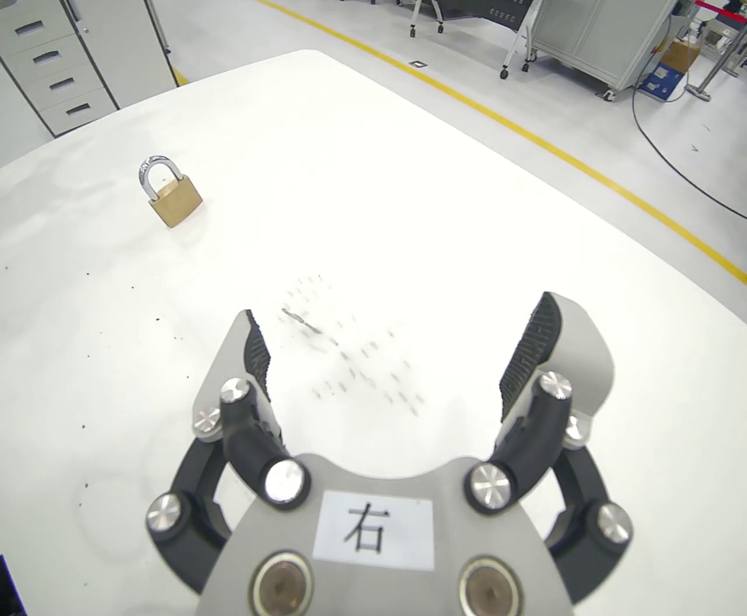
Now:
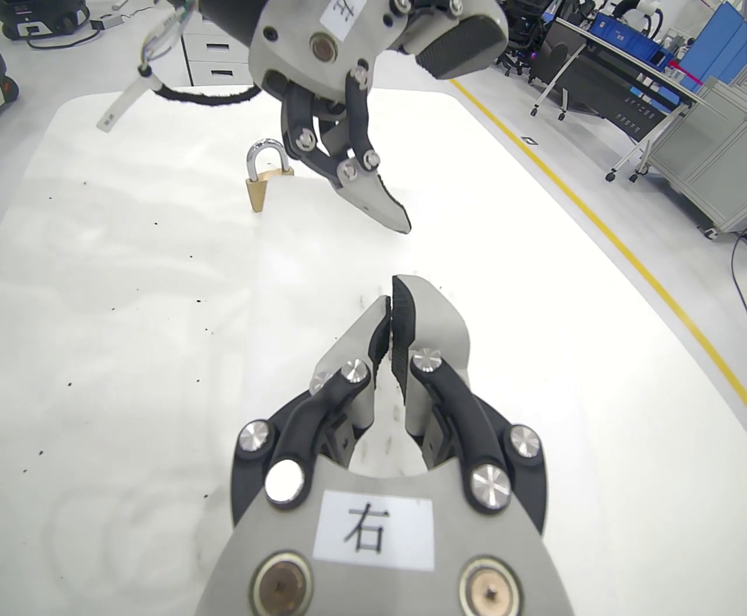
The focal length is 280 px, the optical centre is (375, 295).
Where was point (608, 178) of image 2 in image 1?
[502, 76]
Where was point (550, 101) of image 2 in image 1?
[424, 17]
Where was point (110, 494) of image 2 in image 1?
[153, 493]
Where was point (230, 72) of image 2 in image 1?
[86, 105]
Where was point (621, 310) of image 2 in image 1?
[513, 190]
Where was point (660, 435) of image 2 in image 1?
[567, 274]
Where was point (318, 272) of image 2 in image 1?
[249, 256]
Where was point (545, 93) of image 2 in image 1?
[416, 10]
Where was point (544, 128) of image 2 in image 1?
[428, 46]
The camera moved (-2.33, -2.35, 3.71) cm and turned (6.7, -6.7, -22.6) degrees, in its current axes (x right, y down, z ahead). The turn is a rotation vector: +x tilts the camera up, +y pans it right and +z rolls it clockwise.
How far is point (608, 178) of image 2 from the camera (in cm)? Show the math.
Match in image 1: (502, 76)
Lens distortion: too large to triangulate
Depth ≈ 207.9 cm
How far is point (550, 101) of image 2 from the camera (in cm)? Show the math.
Match in image 1: (424, 17)
Lens distortion: too large to triangulate
Depth ≈ 296.5 cm
